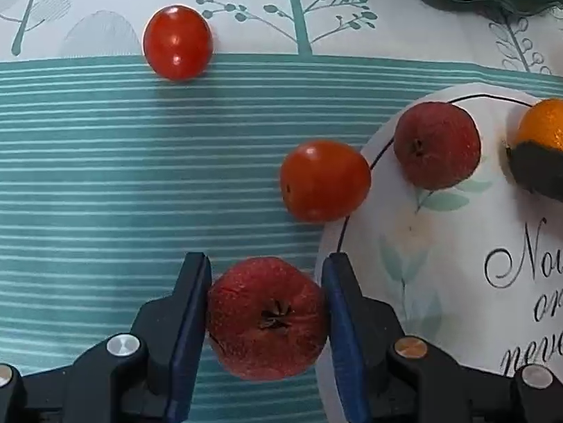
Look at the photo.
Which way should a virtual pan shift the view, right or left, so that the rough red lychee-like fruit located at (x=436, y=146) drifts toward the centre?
right
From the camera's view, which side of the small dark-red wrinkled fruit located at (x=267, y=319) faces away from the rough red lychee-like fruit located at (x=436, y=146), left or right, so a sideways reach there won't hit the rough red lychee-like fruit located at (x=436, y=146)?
left
